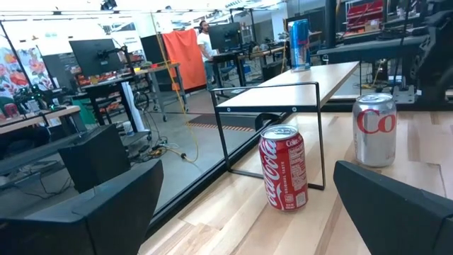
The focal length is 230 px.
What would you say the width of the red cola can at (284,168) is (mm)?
60 mm.

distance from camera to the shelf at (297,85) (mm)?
430 mm.

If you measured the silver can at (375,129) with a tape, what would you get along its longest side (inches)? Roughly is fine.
5 in.

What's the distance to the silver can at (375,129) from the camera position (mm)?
378 mm.

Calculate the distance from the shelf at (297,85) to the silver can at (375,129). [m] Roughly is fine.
0.15 m.

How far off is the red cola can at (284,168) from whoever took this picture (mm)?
316 mm.

